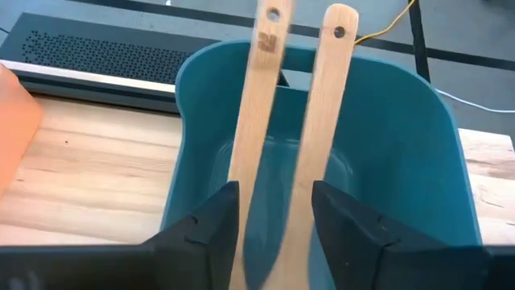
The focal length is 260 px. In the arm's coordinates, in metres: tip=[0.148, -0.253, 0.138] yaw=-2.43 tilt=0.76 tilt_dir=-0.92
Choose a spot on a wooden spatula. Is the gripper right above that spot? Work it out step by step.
Wooden spatula: pixel (274, 13)
Going straight down, the gripper lands at: (257, 226)
Offset right in the picture ≈ 0.001 m
Offset up in the picture ≈ 0.097 m
Picture right, in the arm's axes = (cos(yaw), sin(yaw)) = (cos(-2.43), sin(-2.43)) = (-0.757, -0.653)
Picture up, in the arm's axes = (-sin(yaw), cos(yaw)) = (0.653, -0.757)
Move = offset right × picture right + offset up × picture up = 0.001 × (-0.757, -0.653) + 0.097 × (0.653, -0.757) = (0.063, -0.074) m
New position = tip + move = (0.148, -0.253) + (0.063, -0.074) = (0.211, -0.327) m
Distance to move = √(0.063² + (-0.074)²) = 0.097 m
Lined up (within 0.02 m)? 0.097 ≥ 0.02, so no
